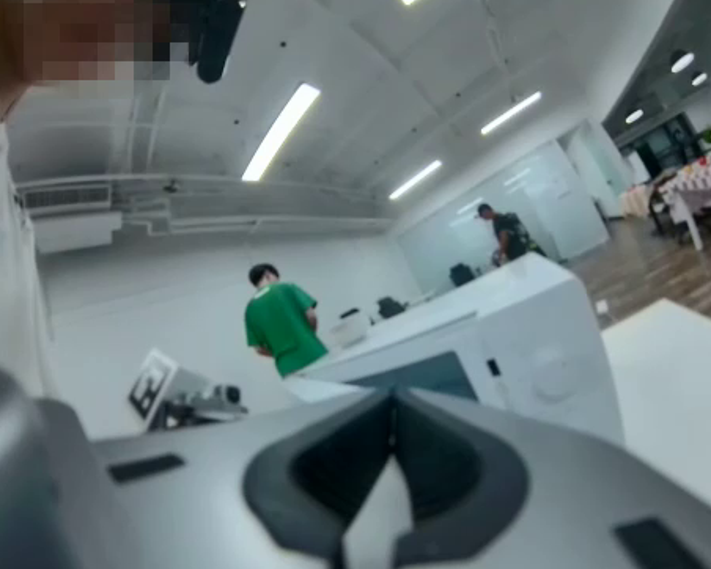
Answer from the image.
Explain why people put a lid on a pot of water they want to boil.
A lid traps heat and steam, so the water boils faster.

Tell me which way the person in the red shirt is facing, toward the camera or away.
The shirt is green; they're facing away.

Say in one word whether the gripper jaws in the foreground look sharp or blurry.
Blurry

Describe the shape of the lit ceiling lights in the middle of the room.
They are long, thin, straight bars.

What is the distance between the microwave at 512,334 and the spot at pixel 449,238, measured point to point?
Around 547 centimetres.

